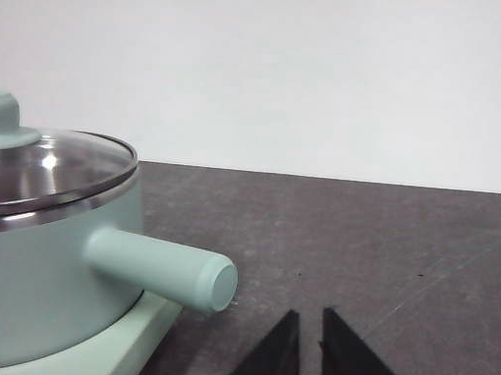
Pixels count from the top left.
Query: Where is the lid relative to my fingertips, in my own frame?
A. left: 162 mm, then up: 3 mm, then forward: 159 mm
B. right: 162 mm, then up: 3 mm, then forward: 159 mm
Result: A. left: 162 mm, then up: 3 mm, then forward: 159 mm
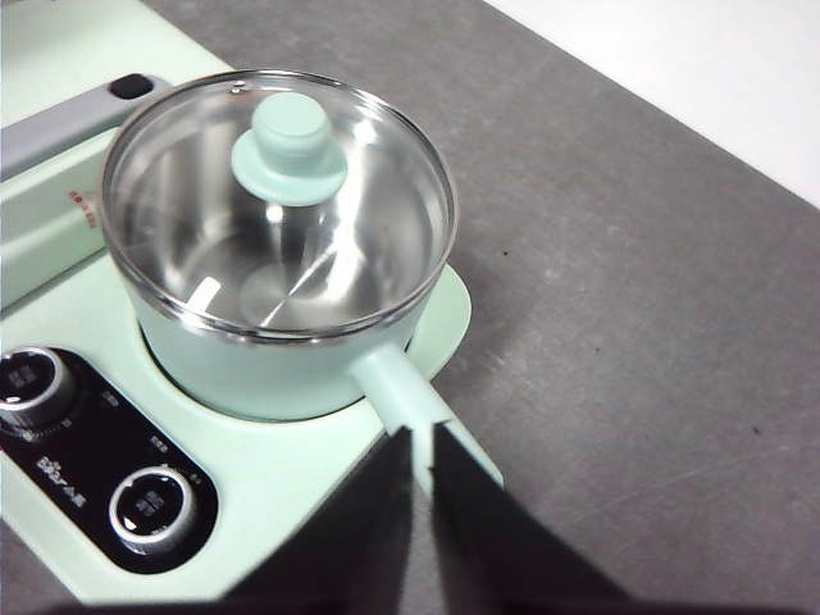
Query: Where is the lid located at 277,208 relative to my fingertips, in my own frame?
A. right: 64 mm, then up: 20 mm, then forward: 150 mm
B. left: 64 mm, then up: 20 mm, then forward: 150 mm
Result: B. left: 64 mm, then up: 20 mm, then forward: 150 mm
